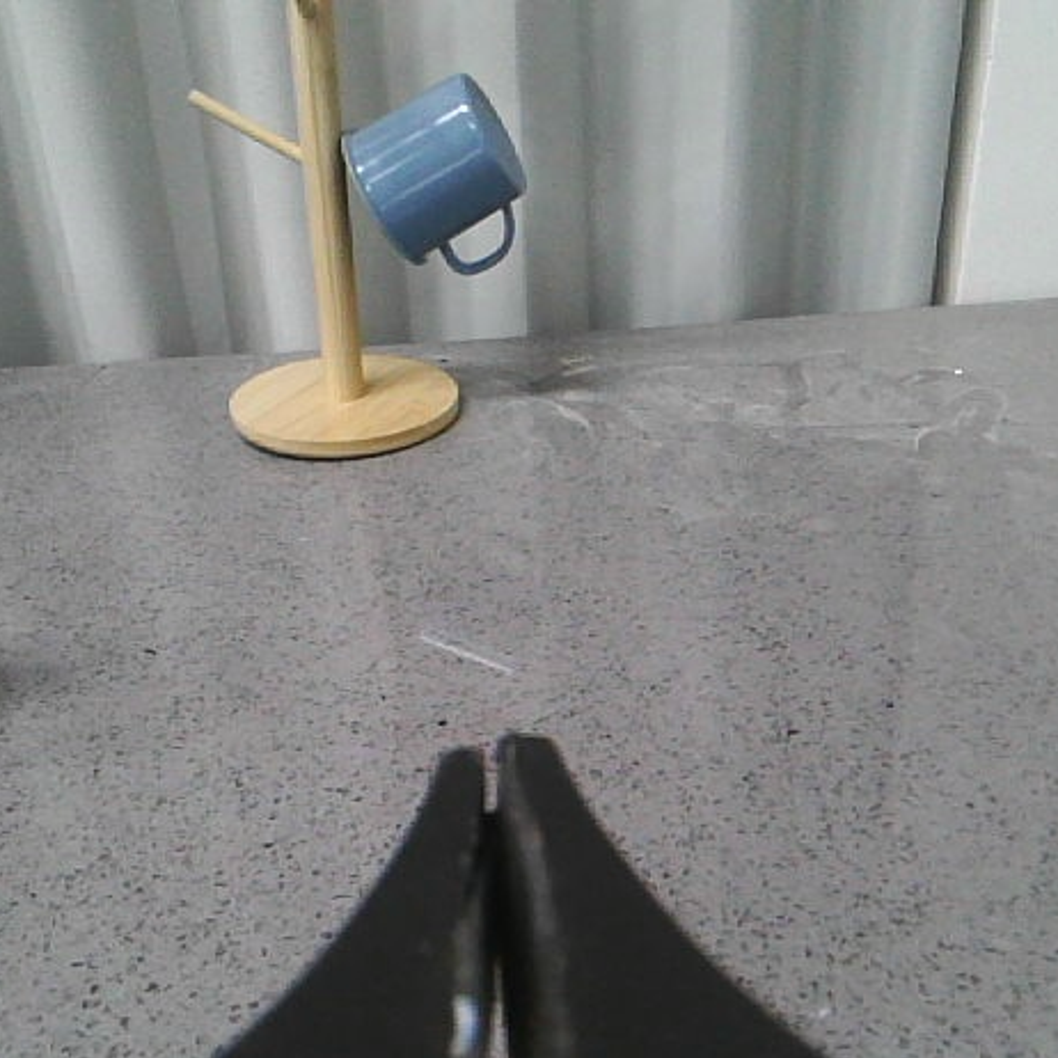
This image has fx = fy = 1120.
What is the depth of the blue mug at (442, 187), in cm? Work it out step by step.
True size ≈ 8.0 cm
Endpoints: (378, 224), (513, 147)
Apparent size = √((513 - 378)² + (224 - 147)²) = 155 px
Distance from the camera = focal length · true size / apparent size = 1120 · 8.0 / 155 = 57.8 cm
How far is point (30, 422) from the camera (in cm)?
66.0
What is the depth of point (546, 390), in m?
0.659
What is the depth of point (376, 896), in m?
0.084
